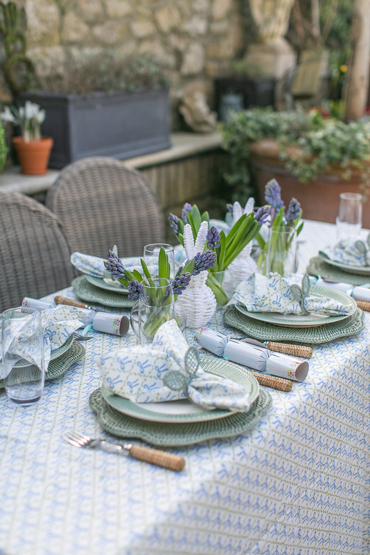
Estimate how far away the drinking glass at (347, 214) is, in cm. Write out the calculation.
Edge pixels: (350, 192), (347, 238)
Actual size: about 12.6 cm
Apparent size = sqrt((350 - 347)^2 + (238 - 192)^2) = 46 px
Focal length: about 570 px
Distance from the camera = focal length * actual size / apparent size = 570 * 12.6 / 46 = 156.1 cm
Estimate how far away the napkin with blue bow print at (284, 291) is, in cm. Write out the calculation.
Edge pixels: (230, 299), (354, 309)
Actual size: about 26.0 cm
Apparent size = sqrt((354 - 230)^2 + (309 - 299)^2) = 124 px
Distance from the camera = focal length * actual size / apparent size = 570 * 26.0 / 124 = 119.5 cm
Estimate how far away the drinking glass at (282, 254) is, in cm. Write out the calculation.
Edge pixels: (284, 226), (282, 276)
Actual size: about 11.6 cm
Apparent size = sqrt((284 - 282)^2 + (276 - 226)^2) = 50 px
Distance from the camera = focal length * actual size / apparent size = 570 * 11.6 / 50 = 132.2 cm
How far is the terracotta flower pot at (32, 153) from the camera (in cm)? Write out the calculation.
Edge pixels: (12, 142), (52, 142)
Actual size: about 16.9 cm
Apparent size = 52 - 12 = 40 px
Distance from the camera = focal length * actual size / apparent size = 570 * 16.9 / 40 = 240.8 cm
